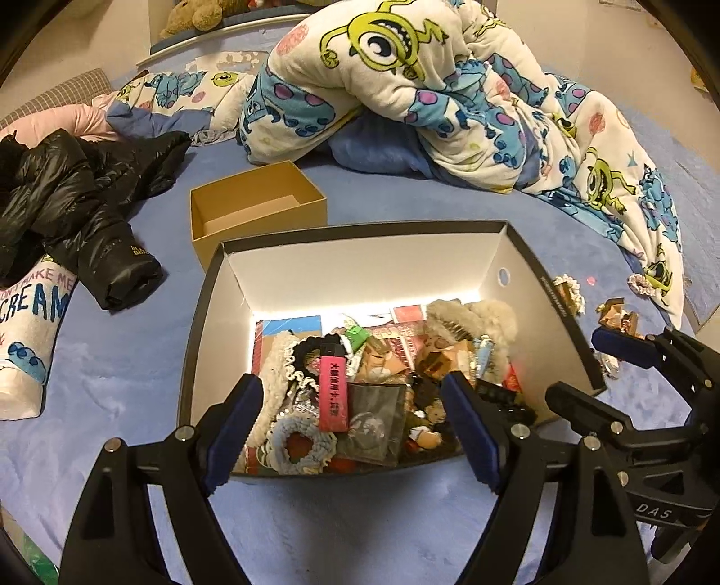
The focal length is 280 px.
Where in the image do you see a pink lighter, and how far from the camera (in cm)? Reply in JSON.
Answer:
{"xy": [334, 386], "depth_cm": 22.0}

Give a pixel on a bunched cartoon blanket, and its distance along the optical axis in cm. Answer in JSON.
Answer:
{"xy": [450, 90], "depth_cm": 41.4}

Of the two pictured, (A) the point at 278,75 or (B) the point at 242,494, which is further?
(A) the point at 278,75

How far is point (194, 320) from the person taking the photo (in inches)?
7.21

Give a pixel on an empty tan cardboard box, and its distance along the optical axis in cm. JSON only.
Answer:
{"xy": [256, 202], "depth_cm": 48.3}

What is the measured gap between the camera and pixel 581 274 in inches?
14.80

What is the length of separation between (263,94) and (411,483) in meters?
0.658

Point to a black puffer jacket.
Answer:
(76, 198)

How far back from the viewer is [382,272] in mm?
296

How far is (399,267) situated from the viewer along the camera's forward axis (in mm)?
295

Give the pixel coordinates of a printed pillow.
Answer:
(32, 324)

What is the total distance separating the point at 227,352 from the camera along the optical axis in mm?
236

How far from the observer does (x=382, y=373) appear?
0.251 metres

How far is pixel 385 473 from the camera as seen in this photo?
12.3cm

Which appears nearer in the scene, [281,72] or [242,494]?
[242,494]

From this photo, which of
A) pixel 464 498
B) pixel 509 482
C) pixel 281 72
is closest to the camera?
pixel 509 482

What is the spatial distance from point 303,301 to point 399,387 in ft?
0.511

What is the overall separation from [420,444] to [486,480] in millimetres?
179

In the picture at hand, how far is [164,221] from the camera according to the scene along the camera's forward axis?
474mm

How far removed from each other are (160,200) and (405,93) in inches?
23.76

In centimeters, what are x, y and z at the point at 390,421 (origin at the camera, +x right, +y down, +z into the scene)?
(2.9, 9.4, 20.1)

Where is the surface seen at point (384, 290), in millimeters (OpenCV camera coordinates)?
(37, -13, 317)
